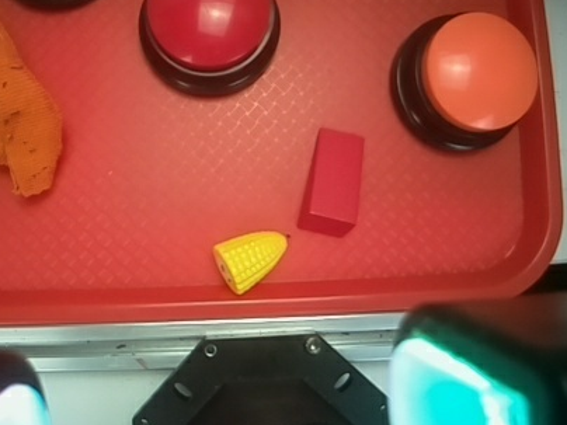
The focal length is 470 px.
1. Report the depth value at the orange button @ (479, 70). In centimetres, please. Digits only.
28.7
2. Report the depth value at the spot at (312, 76). In centimetres, please. Digits only.
30.8
3. Report the depth value at the spot at (185, 16). In centimetres, please. Digits only.
26.4
4. Report the depth value at the spot at (392, 180). In centimetres, please. Digits only.
31.1
